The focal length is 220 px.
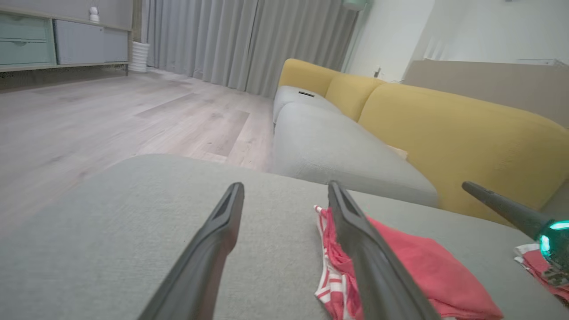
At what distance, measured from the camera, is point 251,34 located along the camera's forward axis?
10.740 feet

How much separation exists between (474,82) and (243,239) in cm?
148.3

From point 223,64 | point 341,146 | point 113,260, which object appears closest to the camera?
point 113,260

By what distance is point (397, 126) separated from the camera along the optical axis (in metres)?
1.19

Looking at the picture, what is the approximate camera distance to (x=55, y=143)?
38.00 inches

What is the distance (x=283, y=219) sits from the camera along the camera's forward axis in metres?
0.33

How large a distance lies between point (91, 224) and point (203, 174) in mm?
180

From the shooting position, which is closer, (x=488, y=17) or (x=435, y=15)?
(x=488, y=17)

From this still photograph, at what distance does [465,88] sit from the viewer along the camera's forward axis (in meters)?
1.18

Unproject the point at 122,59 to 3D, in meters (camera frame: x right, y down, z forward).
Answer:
(-1.748, -1.187, 2.268)

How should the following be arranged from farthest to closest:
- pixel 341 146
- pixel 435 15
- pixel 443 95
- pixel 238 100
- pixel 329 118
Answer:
pixel 238 100 > pixel 435 15 > pixel 329 118 > pixel 443 95 > pixel 341 146

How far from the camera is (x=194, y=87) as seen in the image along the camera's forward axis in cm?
284.0

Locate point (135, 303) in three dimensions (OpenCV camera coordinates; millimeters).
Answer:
(-129, 116, 182)

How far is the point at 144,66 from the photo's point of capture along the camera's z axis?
9.043 feet

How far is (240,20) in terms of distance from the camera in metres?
3.18

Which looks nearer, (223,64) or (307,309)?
(307,309)

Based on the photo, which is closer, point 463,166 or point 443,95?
point 463,166

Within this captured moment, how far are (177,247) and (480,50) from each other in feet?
6.81

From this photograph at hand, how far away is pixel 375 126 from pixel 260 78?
8.759ft

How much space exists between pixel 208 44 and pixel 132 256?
381.2 centimetres

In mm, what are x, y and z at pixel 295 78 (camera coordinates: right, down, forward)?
(148, -1178, 2806)

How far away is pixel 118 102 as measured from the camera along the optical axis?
1.65 metres

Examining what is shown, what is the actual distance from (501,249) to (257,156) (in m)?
1.22
